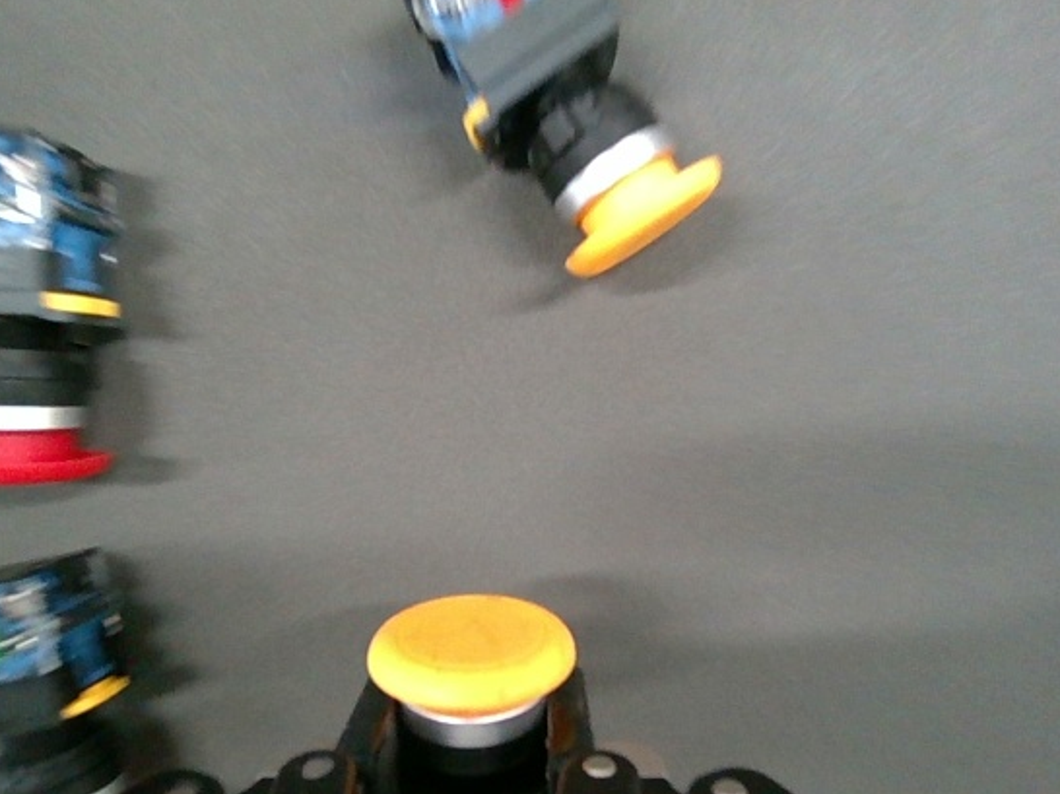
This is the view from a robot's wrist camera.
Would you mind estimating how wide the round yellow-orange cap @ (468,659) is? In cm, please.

roughly 4.0 centimetres

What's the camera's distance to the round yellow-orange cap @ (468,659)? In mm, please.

roughly 139 millimetres

